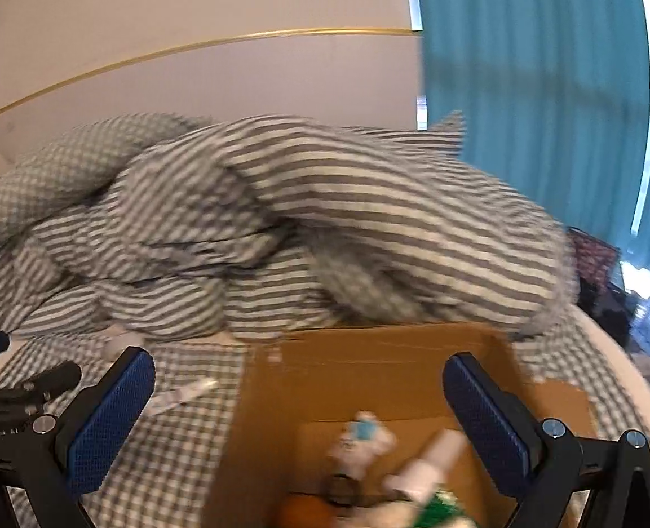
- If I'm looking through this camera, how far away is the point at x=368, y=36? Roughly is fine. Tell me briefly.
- The point at x=368, y=36 has a depth from the camera of 1.08m.
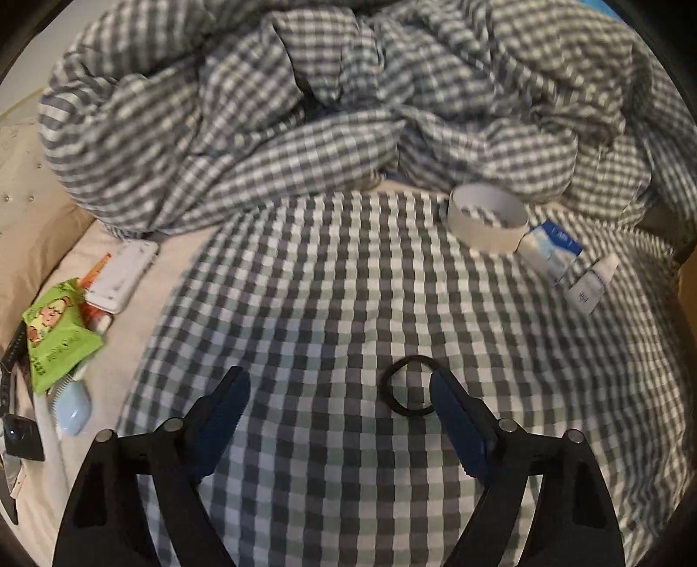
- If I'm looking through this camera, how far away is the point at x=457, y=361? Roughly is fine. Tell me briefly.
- The point at x=457, y=361 has a depth from the camera of 0.16m.
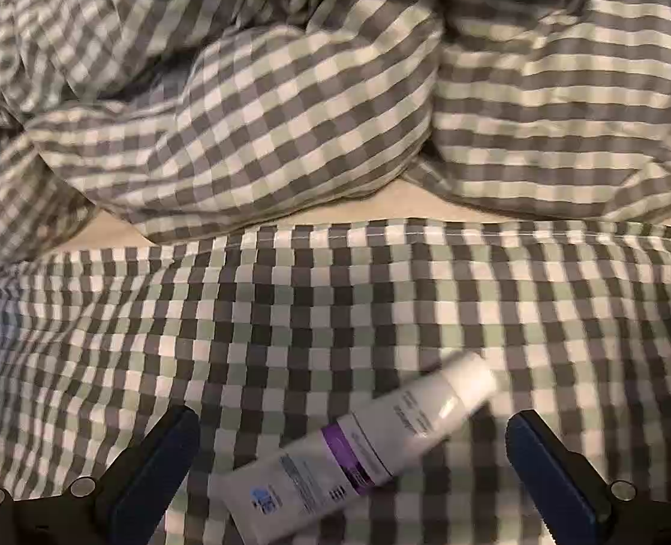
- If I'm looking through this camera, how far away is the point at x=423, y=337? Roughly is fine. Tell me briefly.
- The point at x=423, y=337 has a depth from the camera of 0.15m.
